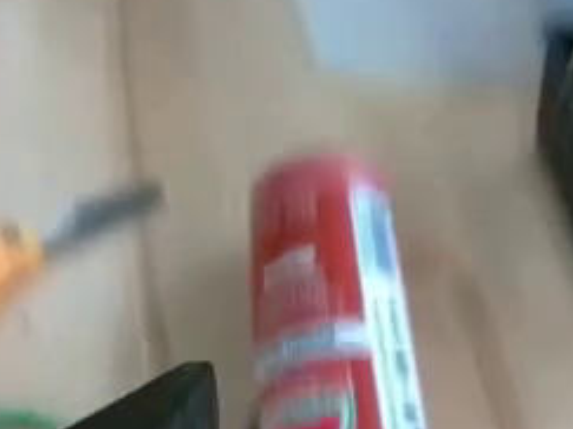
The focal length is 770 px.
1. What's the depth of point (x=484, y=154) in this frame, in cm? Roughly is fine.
About 33 cm.
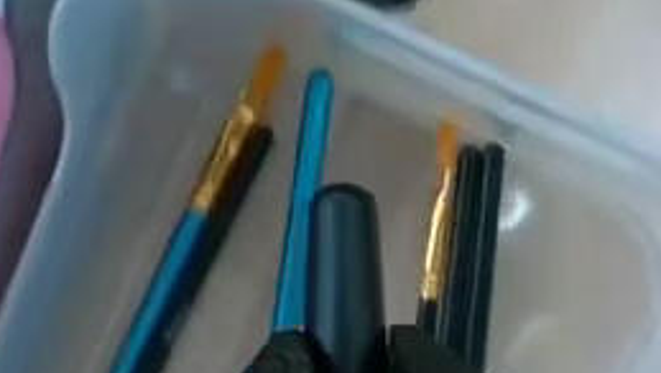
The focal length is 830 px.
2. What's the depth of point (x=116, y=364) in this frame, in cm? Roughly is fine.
About 21 cm.
